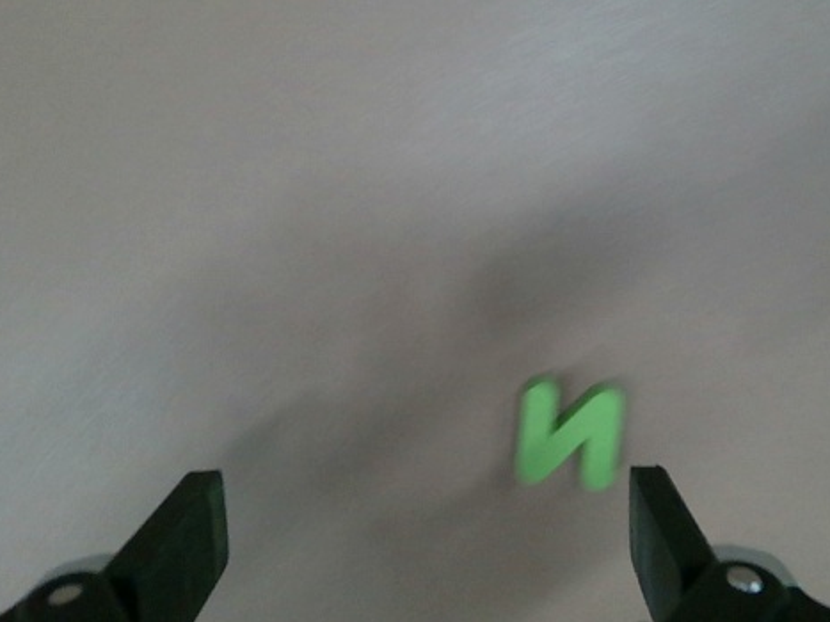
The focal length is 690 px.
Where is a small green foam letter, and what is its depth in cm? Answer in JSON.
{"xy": [590, 425], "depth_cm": 21.3}
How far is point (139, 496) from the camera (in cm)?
22.5
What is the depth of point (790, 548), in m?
0.221
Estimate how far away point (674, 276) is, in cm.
21.5
